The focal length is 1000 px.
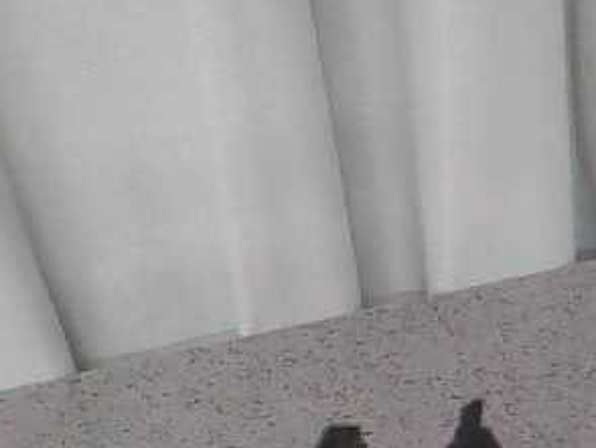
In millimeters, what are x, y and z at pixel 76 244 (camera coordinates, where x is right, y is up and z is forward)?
(-115, -10, 539)

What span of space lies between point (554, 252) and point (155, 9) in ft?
0.866

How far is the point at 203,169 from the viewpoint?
19.34 inches

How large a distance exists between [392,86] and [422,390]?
0.519 feet

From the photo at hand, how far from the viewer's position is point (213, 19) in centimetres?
43.6

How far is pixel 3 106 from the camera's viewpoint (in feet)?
1.605

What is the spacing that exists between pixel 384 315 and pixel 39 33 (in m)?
0.231

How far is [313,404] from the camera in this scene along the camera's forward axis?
50.9 cm

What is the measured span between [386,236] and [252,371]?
10.9 cm

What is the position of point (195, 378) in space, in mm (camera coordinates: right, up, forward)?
(-53, -81, 534)

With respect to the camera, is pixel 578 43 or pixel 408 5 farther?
pixel 578 43

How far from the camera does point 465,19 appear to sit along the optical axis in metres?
0.478

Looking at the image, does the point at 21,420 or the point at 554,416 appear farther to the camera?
the point at 21,420

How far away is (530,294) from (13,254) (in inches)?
10.83

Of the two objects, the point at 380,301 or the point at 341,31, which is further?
the point at 380,301

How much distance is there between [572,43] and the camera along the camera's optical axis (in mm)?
531

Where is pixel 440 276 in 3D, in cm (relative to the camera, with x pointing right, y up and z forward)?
(8.2, -3.0, 56.9)

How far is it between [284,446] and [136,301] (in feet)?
0.426

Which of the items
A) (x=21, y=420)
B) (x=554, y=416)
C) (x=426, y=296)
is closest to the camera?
(x=554, y=416)

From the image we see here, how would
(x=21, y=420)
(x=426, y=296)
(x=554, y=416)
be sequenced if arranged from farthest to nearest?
(x=426, y=296), (x=21, y=420), (x=554, y=416)

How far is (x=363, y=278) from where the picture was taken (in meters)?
0.579

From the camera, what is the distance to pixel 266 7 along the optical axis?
1.454ft

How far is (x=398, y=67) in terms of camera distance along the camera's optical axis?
0.510 metres
